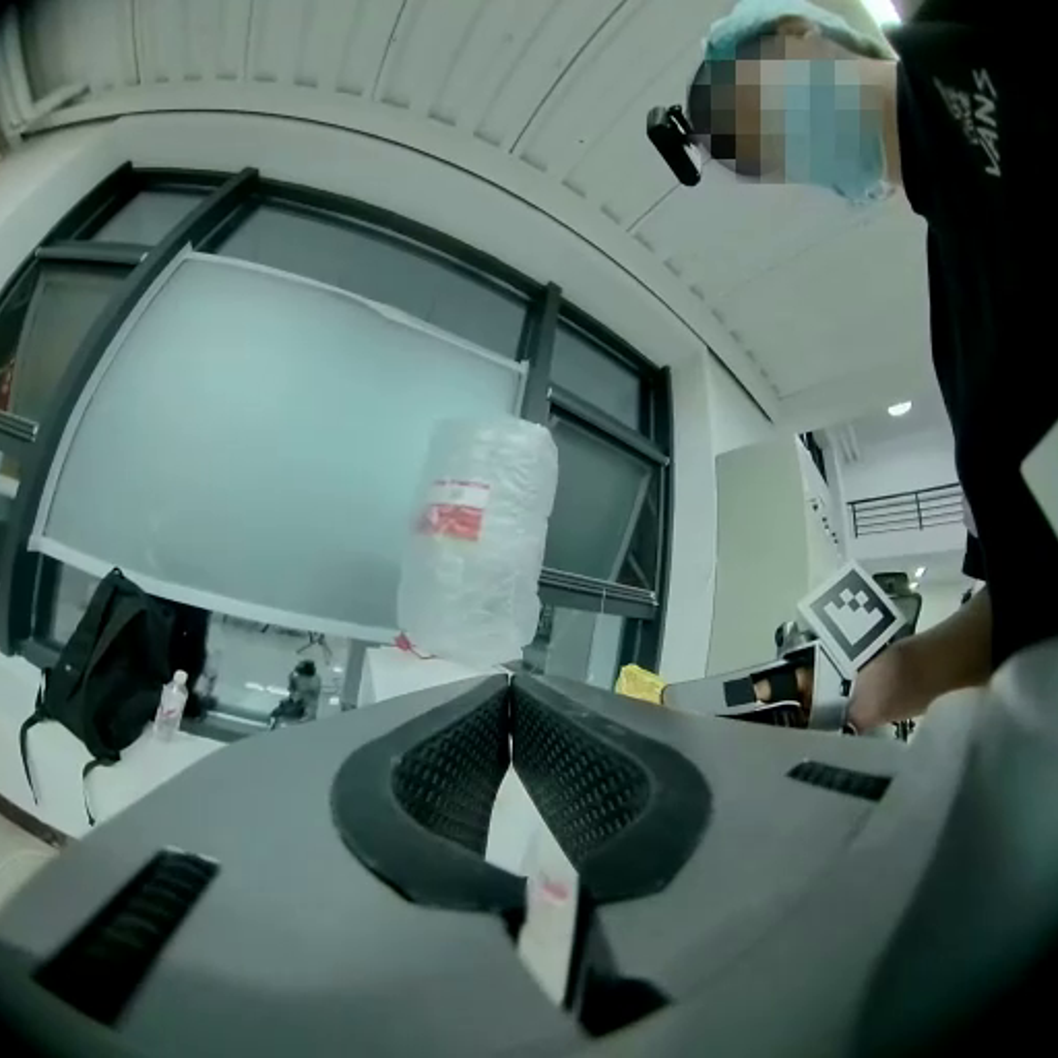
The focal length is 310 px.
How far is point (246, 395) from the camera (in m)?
0.888
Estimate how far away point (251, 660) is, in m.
0.880
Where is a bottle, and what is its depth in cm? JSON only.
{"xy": [478, 540], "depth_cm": 52.0}
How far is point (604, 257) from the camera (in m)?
1.409
